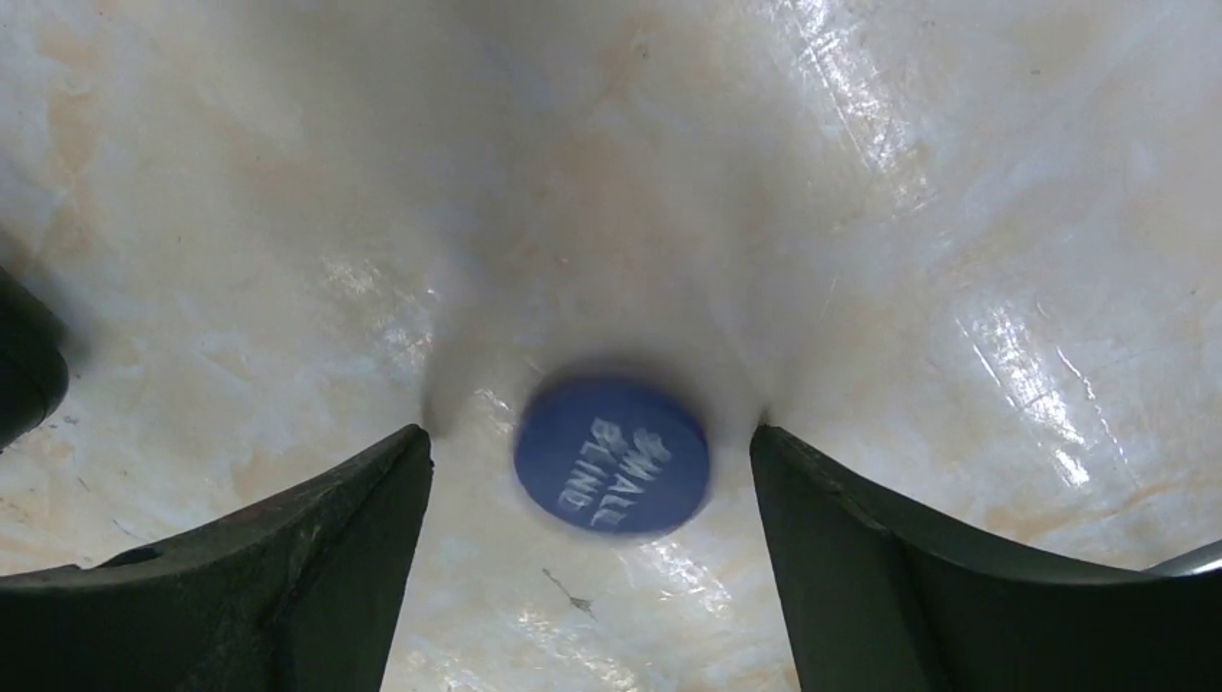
Give your best guess for how wide the round blue SMALL BLIND token is. Tell me briefly.
Approximately 4.5 centimeters.
